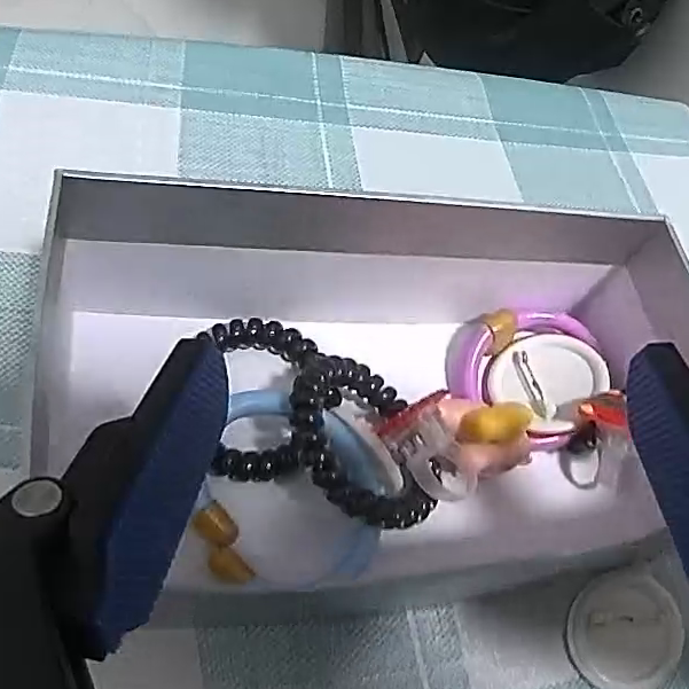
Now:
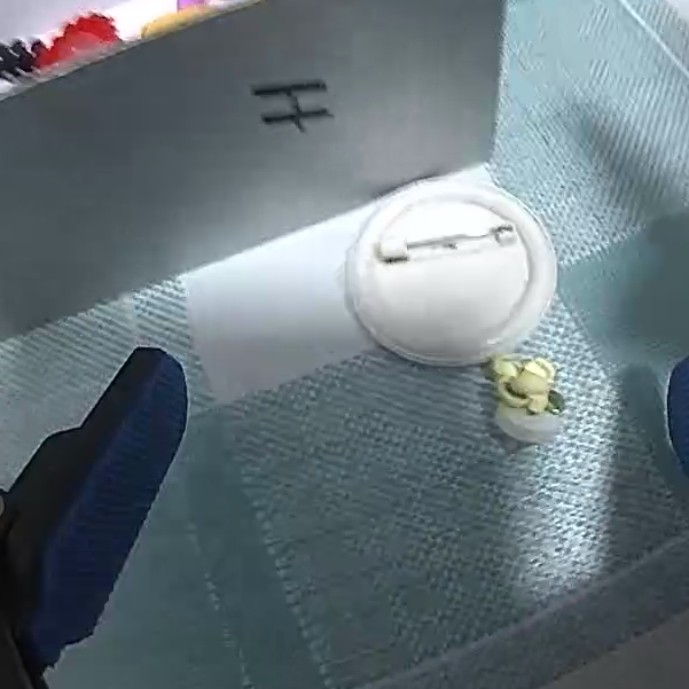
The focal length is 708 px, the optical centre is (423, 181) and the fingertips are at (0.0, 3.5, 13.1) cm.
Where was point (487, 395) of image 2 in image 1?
out of view
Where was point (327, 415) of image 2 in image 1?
out of view
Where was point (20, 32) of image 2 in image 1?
[300, 318]
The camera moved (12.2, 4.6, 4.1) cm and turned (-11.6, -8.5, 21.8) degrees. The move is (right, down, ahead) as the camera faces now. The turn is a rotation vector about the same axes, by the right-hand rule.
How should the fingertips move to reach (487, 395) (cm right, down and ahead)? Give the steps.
Same point in image 1: out of view, so can't triangulate
Depth by eye ≈ 12.8 cm
Right of the camera = (x - centre x) × depth / focal length = (487 - 423) × 12.8 / 708 = 1.2 cm
Down from the camera = (y - centre y) × depth / focal length = (395 - 181) × 12.8 / 708 = 3.9 cm
Offset = (right, down, depth) - fingertips = (1.2, 3.9, 12.8) - (0.0, 3.5, 13.1) = (1.2, 0.4, -0.3) cm
Between the fingers? yes
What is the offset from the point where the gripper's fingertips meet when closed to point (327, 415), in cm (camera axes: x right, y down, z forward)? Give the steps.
Same point in image 1: out of view, so can't triangulate
Depth by eye ≈ 12.6 cm
Right of the camera ≈ -1.8 cm
Down from the camera ≈ 4.4 cm
Offset = (right, down, depth) - fingertips = (-1.8, 4.4, 12.6) - (0.0, 3.5, 13.1) = (-1.8, 0.9, -0.5) cm
Between the fingers? yes
